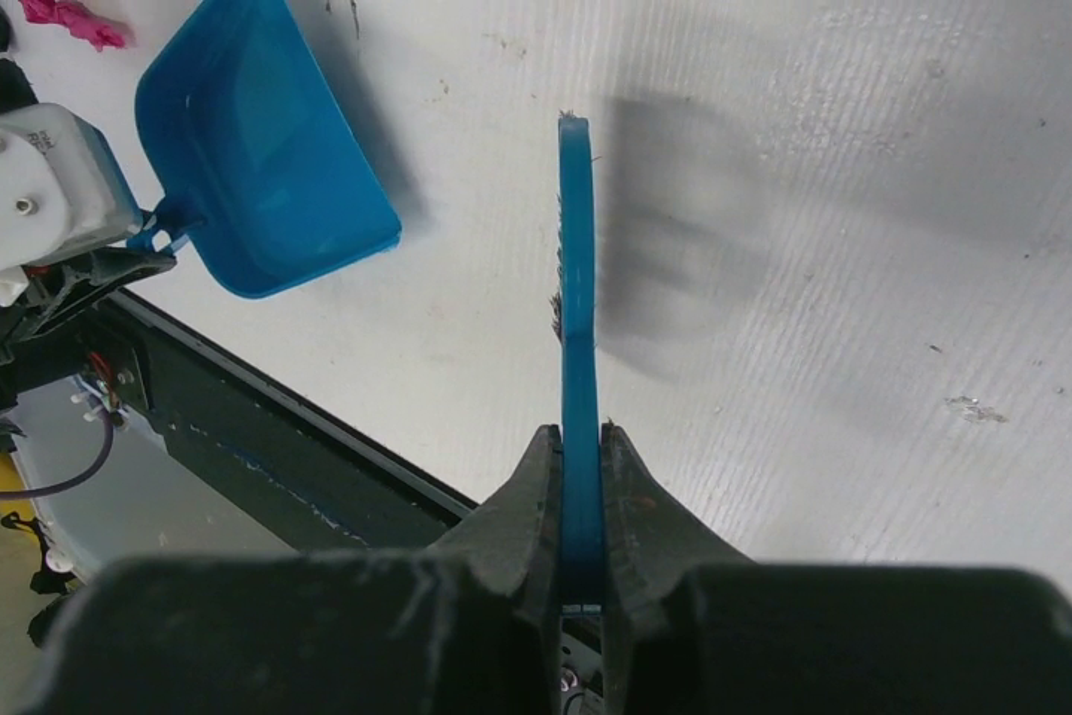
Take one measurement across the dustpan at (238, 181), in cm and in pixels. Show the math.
Real size ≈ 12.7 cm
Edge pixels: (168, 46), (293, 285)
Size in pixels = √((293 - 168)² + (285 - 46)²) = 270 px
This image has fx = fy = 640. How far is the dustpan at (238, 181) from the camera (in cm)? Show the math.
Depth = focal length × real size / size in pixels = 640 × 12.7 / 270 = 30.1 cm
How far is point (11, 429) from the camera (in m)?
0.79
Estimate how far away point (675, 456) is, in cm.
27.9
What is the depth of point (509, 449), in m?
0.33
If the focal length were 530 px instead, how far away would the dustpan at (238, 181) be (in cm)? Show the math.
Depth = focal length × real size / size in pixels = 530 × 12.7 / 270 = 24.9 cm
